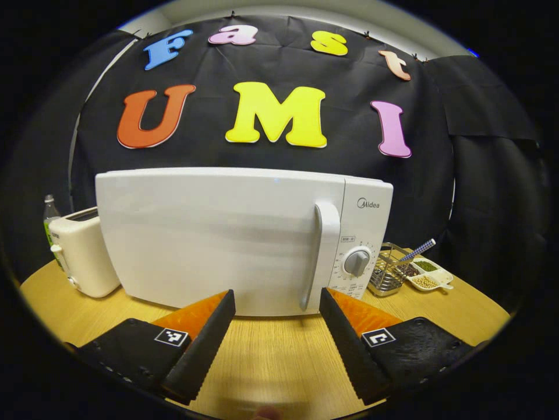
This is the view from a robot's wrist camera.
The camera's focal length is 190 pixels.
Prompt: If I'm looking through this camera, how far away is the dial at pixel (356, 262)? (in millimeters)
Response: 228 millimeters

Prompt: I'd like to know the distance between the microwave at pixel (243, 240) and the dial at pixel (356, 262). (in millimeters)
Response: 153 millimeters

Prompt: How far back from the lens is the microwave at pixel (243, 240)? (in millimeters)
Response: 203 millimeters

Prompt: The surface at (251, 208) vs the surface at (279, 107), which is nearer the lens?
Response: the surface at (251, 208)

